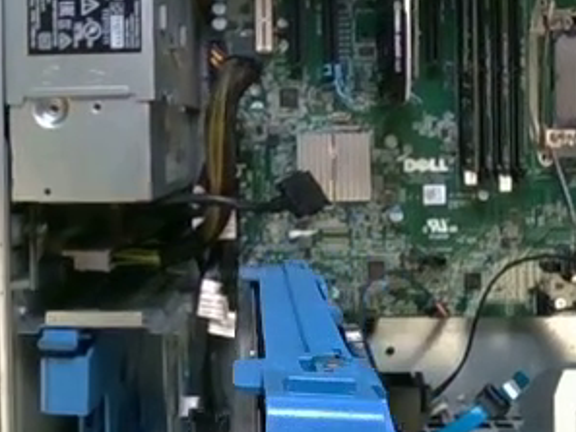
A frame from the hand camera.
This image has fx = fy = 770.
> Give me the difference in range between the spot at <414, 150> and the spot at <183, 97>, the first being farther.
About 0.068 m
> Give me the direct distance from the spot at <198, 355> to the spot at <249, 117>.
About 0.149 m
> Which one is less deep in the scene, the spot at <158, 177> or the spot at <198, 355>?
The spot at <158, 177>
